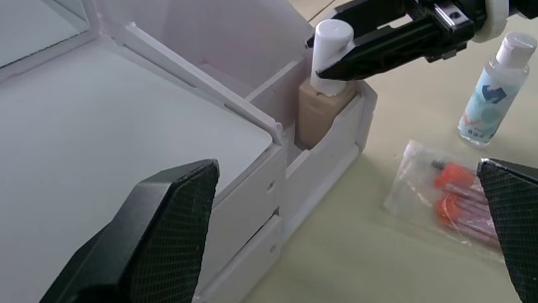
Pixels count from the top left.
Prompt: Is the blue label small enough across to fit a 1cm opening? True or false?
Response: False

Prompt: Is the shorter bottle at (505, 73) small enough across to fit a 2cm opening? True or false?
Response: False

Prompt: From where this photo was taken, how far away is the blue label?
Response: 31.2cm

Prompt: how long the shorter bottle at (505, 73) in real life
Response: 10.3cm

